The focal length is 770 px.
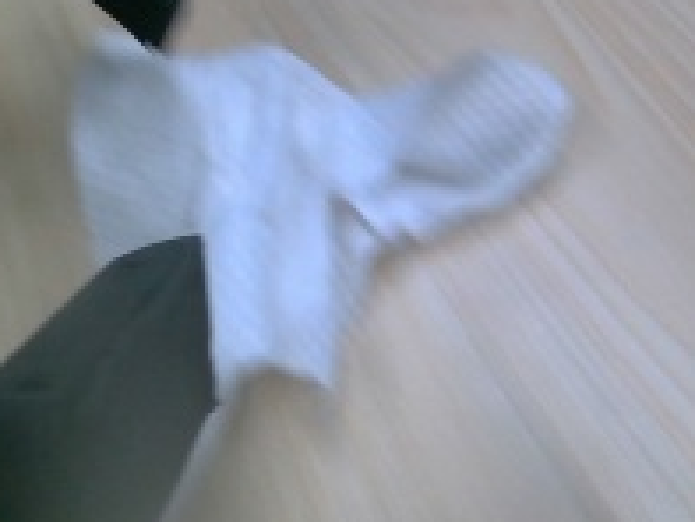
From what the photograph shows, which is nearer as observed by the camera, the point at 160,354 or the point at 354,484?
the point at 160,354

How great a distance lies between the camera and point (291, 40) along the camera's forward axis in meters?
0.241

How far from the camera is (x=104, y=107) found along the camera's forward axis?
19.9 centimetres

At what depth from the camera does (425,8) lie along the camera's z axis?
9.35 inches

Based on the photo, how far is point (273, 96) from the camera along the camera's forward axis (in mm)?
195

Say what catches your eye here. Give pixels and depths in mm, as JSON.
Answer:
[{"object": "wipe", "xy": [291, 185], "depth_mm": 189}]

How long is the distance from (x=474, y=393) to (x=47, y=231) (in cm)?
12.8

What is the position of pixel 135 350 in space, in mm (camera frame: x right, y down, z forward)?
(-19, 8, 73)

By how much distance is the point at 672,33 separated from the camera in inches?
8.49

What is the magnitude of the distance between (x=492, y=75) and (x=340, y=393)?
8.6 cm

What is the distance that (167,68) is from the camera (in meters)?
0.194

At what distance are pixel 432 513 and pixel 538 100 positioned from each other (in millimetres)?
102

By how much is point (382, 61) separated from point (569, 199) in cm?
7.3

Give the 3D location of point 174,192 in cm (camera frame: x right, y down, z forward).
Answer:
(-4.2, -1.7, 19.3)

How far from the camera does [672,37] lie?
8.46 inches

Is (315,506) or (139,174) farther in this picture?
(139,174)

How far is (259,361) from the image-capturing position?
0.177 m

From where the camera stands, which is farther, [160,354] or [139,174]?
[139,174]
